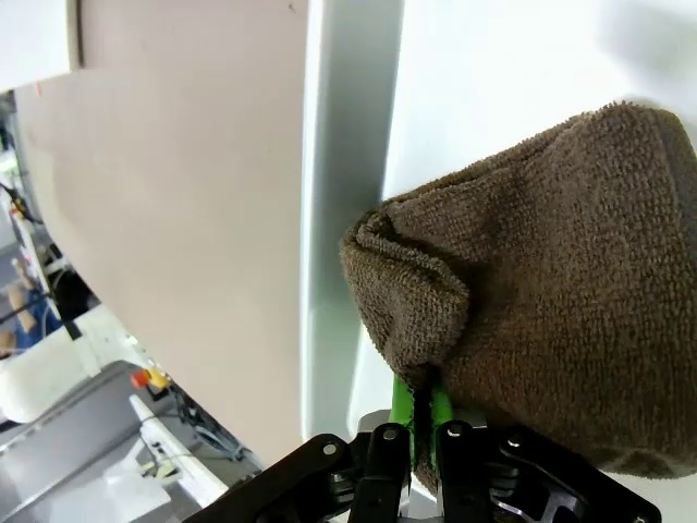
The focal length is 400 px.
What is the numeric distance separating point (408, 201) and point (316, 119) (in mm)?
38

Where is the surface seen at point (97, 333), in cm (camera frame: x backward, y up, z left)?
(-65.2, -11.5, 46.7)

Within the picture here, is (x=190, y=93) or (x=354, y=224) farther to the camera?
(x=190, y=93)

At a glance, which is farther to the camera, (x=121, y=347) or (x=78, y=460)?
(x=78, y=460)

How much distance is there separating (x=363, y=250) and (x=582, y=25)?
0.10m

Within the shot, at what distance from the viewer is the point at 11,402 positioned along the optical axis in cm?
48.7

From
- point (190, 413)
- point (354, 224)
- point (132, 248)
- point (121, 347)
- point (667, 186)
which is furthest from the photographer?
point (190, 413)

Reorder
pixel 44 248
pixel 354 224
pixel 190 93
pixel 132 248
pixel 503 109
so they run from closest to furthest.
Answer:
pixel 503 109, pixel 354 224, pixel 190 93, pixel 132 248, pixel 44 248

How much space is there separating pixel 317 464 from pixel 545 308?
2.88 inches

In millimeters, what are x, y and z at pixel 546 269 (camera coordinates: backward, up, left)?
(-100, 1, -56)

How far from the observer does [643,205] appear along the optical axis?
77mm

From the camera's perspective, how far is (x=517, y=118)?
0.329 feet

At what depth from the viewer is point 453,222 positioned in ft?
0.37

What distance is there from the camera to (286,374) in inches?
9.74

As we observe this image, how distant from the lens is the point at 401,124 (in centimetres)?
12.4

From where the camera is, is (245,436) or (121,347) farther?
(121,347)

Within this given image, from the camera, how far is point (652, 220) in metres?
0.08

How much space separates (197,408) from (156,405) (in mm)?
192

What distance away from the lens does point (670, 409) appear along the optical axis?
0.252 ft

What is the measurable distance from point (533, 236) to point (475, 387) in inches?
1.92

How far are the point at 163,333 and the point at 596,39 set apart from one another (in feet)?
1.34

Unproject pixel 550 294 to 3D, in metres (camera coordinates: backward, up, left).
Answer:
(-0.099, -0.006, -0.057)

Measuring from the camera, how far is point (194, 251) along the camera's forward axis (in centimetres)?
25.2
